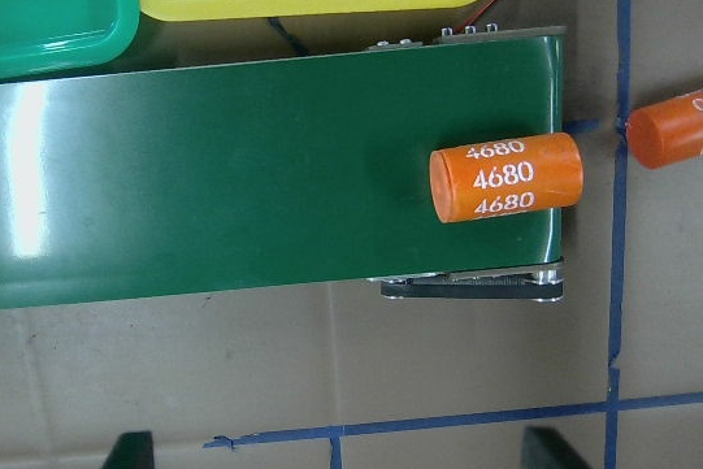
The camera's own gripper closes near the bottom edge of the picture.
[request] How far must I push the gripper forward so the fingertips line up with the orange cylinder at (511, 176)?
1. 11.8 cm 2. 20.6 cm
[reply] 2. 20.6 cm
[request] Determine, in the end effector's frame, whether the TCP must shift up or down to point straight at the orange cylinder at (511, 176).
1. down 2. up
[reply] 2. up
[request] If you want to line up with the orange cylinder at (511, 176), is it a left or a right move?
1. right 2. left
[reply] 1. right
